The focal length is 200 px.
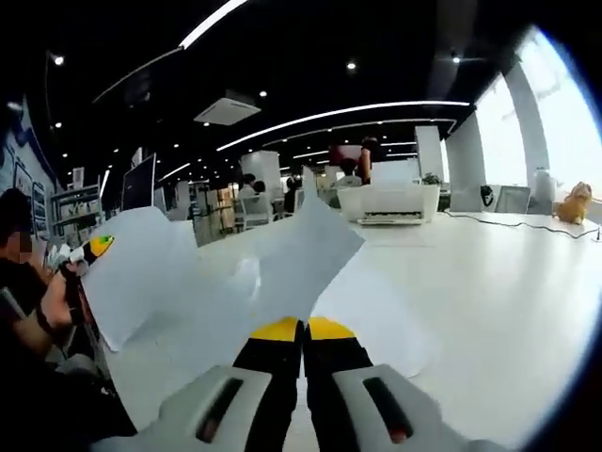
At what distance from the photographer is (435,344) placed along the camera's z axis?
142 mm

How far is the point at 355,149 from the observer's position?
3.070 meters

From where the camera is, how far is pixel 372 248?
18.85 inches

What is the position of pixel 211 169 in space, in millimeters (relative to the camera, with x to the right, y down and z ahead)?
(-2473, -1609, 4863)

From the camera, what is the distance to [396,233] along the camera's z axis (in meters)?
0.585

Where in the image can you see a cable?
(509, 225)

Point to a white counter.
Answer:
(499, 292)

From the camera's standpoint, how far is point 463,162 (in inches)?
148.87

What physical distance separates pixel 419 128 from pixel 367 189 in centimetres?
547.5

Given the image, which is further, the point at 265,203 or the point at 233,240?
the point at 265,203

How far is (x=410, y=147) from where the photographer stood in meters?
5.058

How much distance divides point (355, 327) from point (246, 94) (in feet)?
12.129

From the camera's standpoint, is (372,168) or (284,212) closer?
(372,168)

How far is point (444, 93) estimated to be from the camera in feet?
8.038

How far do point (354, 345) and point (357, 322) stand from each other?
15.1 cm

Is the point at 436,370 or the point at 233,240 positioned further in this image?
the point at 233,240

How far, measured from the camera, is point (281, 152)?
6.076 m

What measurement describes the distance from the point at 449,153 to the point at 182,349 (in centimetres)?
701.9

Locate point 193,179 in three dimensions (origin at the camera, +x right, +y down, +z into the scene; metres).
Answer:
(-2.977, -1.358, 4.758)
